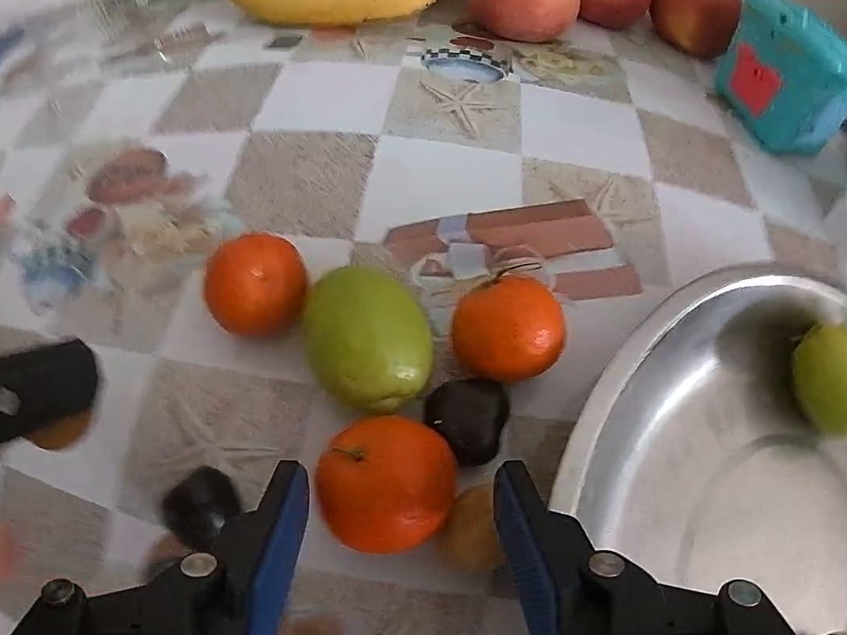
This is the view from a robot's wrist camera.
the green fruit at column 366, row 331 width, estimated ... 3.6 centimeters
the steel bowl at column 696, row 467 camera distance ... 14.6 centimeters
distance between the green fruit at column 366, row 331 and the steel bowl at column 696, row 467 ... 12.5 centimeters
